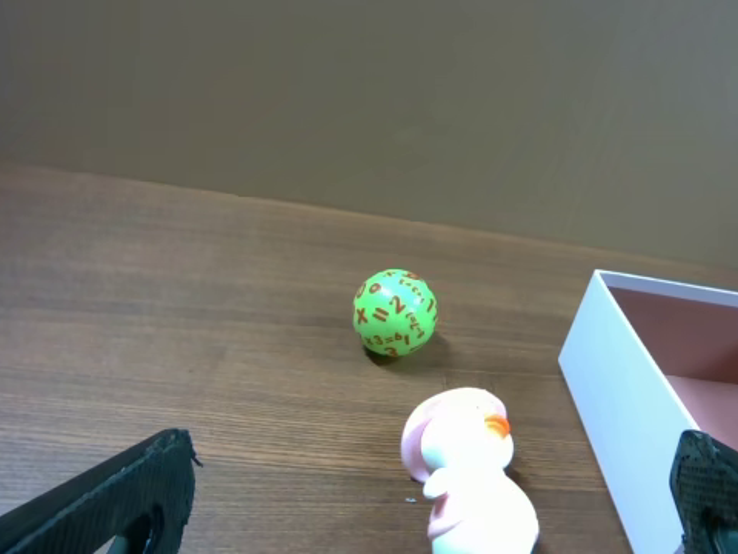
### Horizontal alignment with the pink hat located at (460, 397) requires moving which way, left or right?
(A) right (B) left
A

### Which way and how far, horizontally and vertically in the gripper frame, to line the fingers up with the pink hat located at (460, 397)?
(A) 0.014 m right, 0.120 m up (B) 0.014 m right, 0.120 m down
B

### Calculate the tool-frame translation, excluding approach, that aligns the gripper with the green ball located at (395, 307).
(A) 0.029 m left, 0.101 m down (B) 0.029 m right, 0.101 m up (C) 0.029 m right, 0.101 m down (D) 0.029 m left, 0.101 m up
A

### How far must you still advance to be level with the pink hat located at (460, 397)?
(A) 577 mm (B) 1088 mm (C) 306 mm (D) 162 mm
D

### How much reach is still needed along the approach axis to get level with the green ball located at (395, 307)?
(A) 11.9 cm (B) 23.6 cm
B

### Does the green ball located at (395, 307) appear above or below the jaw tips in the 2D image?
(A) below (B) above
B

